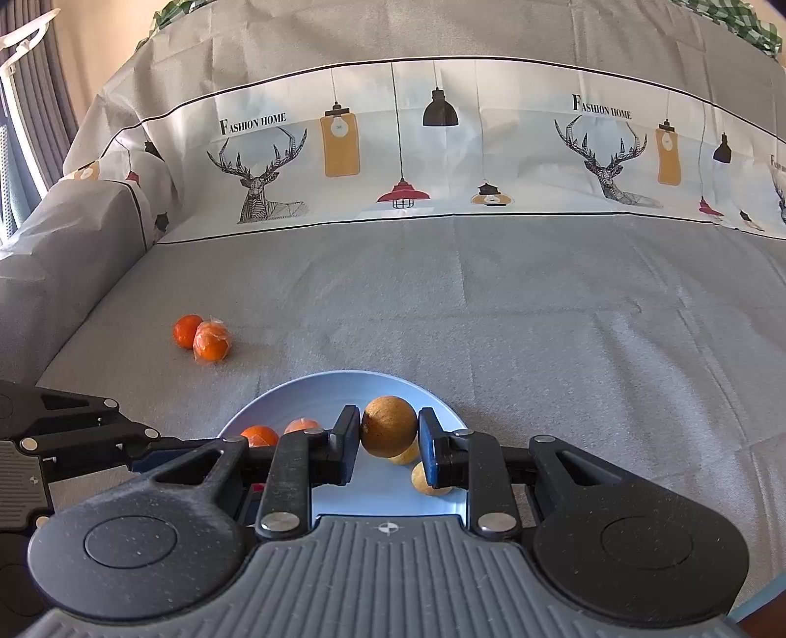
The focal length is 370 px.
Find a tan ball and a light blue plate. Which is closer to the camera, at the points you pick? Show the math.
Tan ball: at (388, 428), depth: about 12.8 cm
Light blue plate: at (380, 488), depth: about 23.9 cm
Compare the depths: 12.8 < 23.9
Closer: tan ball
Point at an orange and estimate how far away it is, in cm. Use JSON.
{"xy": [184, 331], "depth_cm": 35.2}
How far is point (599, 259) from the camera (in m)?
0.40
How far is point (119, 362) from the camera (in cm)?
35.0
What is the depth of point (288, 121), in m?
0.54
